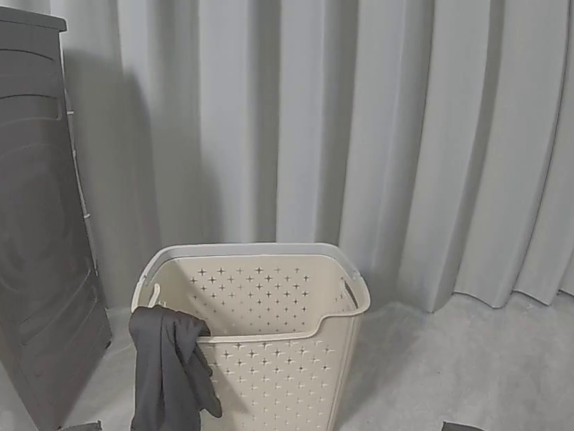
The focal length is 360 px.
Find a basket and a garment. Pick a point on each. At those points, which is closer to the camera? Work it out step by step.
Basket: pixel (276, 341), depth ≈ 53.4 cm
Garment: pixel (167, 380), depth ≈ 48.1 cm
Comparison: 48.1 < 53.4
Answer: garment
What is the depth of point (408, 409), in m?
0.75
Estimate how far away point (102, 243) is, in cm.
97.8
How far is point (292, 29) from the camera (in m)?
0.78
